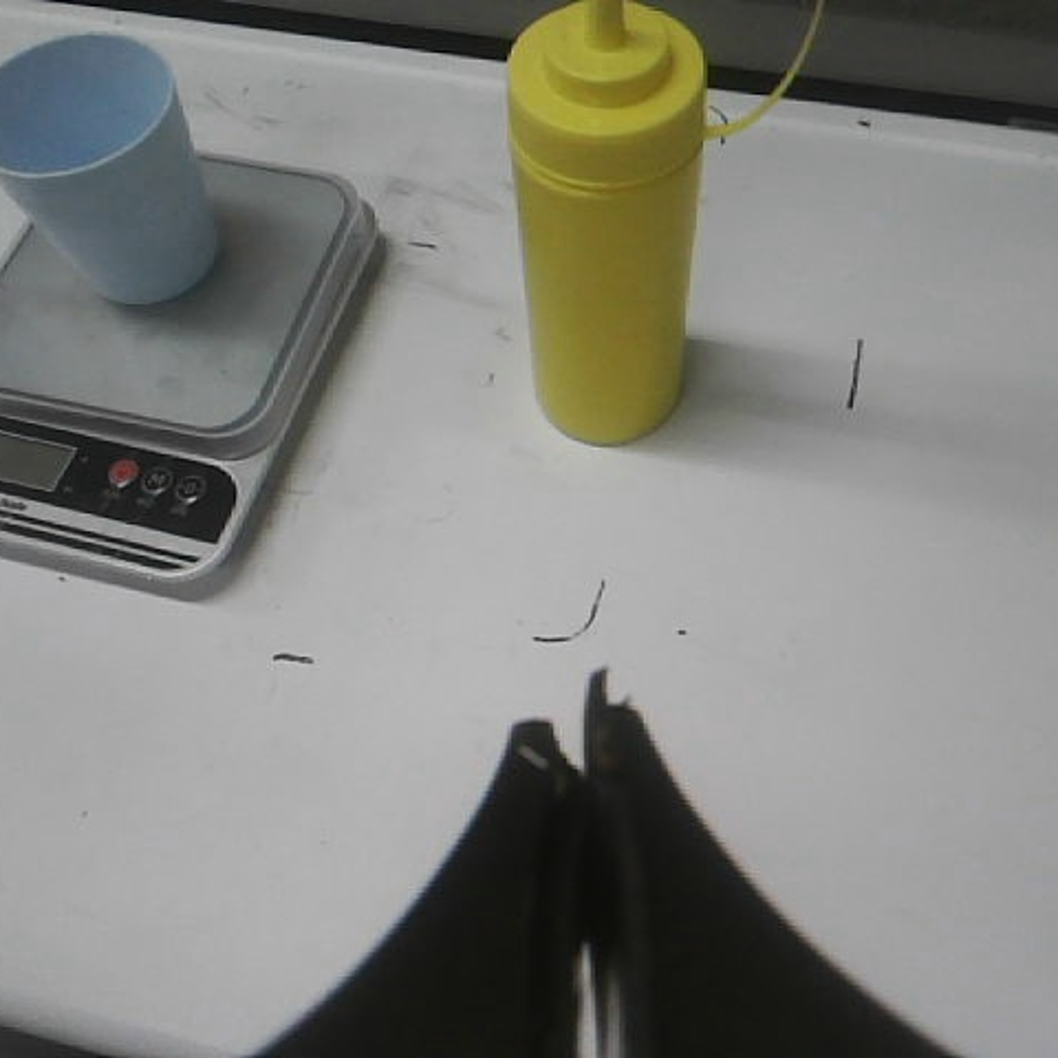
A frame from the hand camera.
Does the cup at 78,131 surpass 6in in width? no
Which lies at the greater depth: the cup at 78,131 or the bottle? cup
